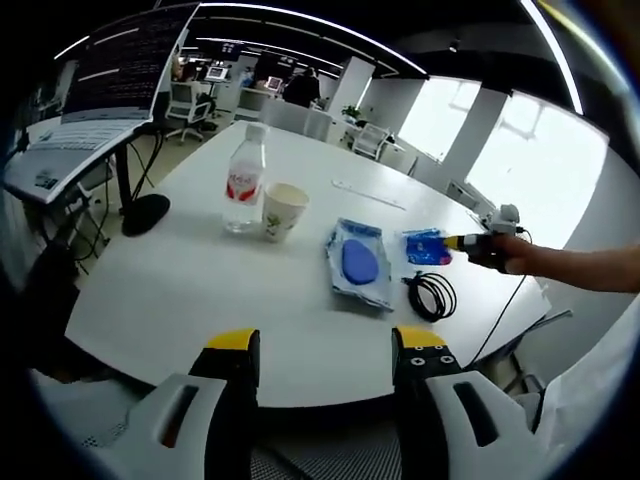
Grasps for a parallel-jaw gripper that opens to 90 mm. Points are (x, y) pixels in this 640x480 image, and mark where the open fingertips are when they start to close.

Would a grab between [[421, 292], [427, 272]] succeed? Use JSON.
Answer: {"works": false, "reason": "blocked"}

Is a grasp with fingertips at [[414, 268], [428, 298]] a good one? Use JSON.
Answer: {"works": true}

